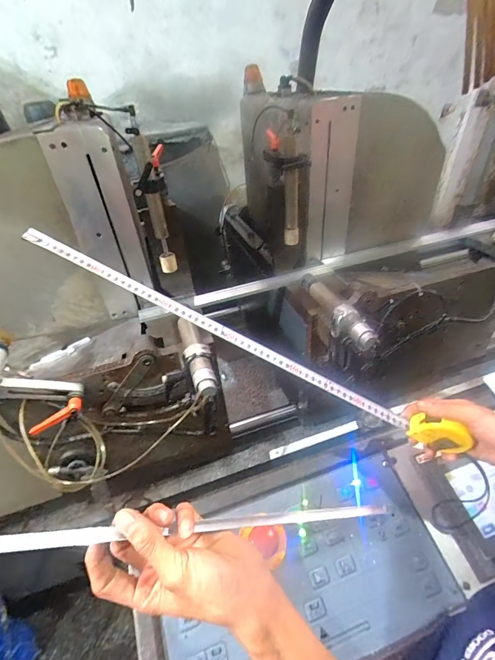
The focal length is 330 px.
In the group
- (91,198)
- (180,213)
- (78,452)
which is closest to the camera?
(91,198)

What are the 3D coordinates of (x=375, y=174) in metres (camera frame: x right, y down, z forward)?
(0.376, -0.456, 0.956)

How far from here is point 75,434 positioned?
2.387 feet

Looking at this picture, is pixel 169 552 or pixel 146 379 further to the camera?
pixel 146 379

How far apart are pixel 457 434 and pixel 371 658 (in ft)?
0.91

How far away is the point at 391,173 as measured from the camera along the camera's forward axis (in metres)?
0.97

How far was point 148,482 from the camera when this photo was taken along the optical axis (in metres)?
0.93

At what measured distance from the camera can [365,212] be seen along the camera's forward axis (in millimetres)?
1059

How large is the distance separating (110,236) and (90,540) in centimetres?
62.9

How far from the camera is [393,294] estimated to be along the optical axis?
30.56 inches

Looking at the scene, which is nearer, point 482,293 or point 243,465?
point 482,293

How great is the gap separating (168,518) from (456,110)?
2.91 meters

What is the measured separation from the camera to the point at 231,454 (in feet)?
3.31

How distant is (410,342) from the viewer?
0.89 meters

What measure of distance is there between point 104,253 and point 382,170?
31.69 inches

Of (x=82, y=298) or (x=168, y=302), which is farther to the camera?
(x=82, y=298)

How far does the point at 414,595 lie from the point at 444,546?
76 mm

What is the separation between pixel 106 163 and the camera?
652 mm

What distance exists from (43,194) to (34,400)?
0.40 metres

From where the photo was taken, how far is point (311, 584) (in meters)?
0.41

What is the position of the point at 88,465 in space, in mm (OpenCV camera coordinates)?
(-374, 319, 766)

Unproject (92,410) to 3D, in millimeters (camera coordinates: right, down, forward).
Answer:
(-335, 173, 702)

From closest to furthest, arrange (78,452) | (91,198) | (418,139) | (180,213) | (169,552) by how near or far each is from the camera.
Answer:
(169,552)
(91,198)
(78,452)
(418,139)
(180,213)
